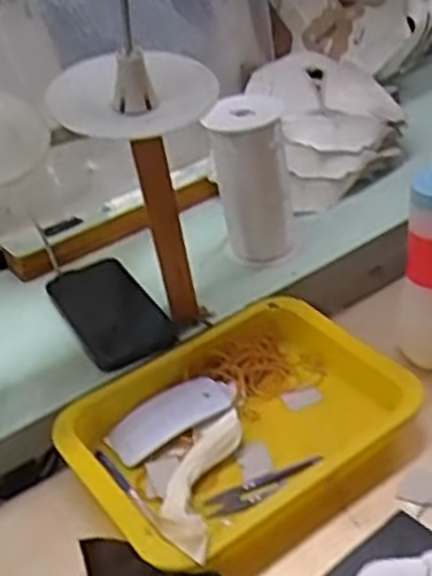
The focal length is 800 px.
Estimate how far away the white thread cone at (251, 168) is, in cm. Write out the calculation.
Endpoints: (239, 94), (254, 263)
True size ≈ 16.9 cm
Size in pixels = √((254 - 239)² + (263 - 94)²) = 170 px
Distance = focal length · true size / size in pixels = 800 · 16.9 / 170 = 79.5 cm
